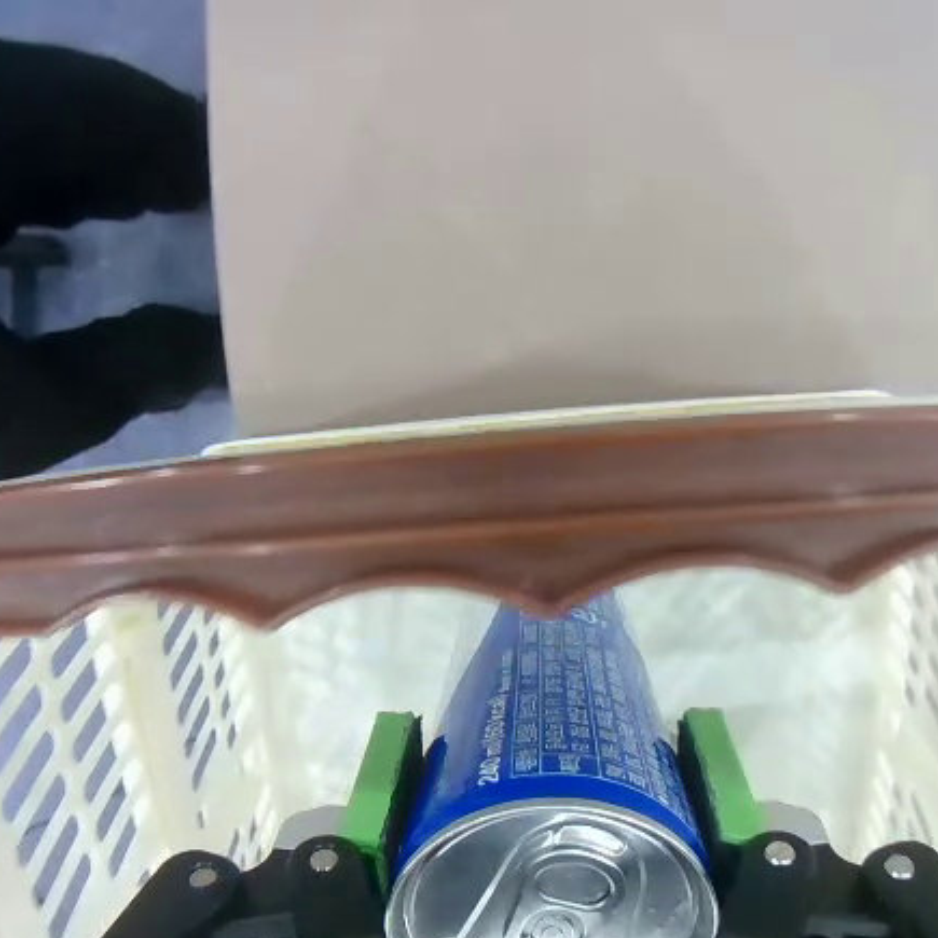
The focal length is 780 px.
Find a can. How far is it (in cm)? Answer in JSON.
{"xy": [555, 895], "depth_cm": 9.9}
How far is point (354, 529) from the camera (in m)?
0.07
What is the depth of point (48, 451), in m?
0.60
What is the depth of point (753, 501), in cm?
6.4
